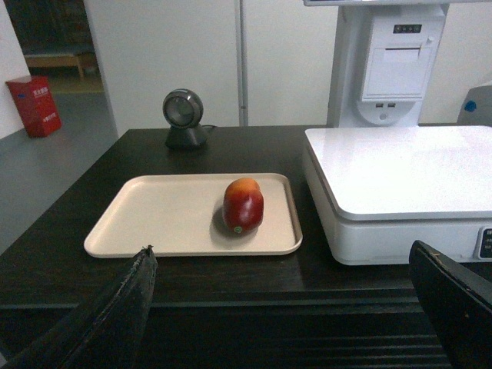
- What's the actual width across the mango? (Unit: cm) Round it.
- 6 cm
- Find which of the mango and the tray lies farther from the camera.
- The tray
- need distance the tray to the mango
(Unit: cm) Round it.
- 16 cm
